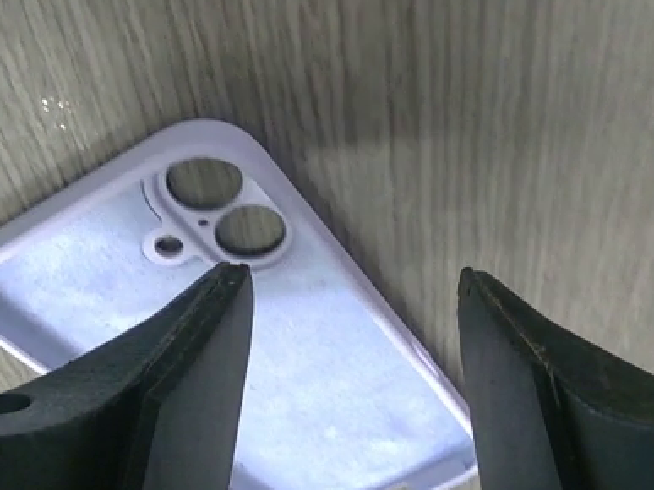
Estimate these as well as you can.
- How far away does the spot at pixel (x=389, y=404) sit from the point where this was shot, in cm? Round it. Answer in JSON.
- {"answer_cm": 20}
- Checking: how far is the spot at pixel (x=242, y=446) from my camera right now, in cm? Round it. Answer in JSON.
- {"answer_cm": 21}
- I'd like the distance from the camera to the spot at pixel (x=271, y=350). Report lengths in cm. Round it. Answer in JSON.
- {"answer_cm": 18}
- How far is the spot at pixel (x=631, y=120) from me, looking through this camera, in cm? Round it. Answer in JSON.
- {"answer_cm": 15}
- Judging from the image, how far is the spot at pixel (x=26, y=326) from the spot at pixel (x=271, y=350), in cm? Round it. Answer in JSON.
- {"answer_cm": 6}
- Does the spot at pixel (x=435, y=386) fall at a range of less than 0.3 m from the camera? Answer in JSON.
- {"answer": true}
